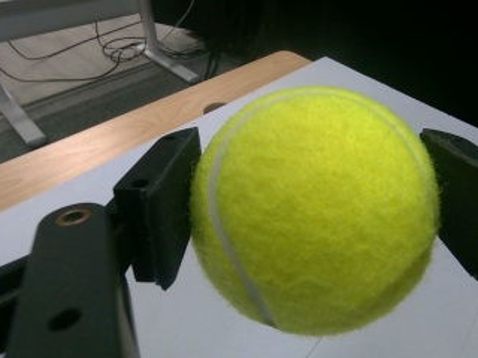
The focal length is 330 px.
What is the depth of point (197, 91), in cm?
53.7
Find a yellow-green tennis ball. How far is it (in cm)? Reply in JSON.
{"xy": [315, 190], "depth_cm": 7.7}
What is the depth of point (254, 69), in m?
0.61
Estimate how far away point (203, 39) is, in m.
2.19
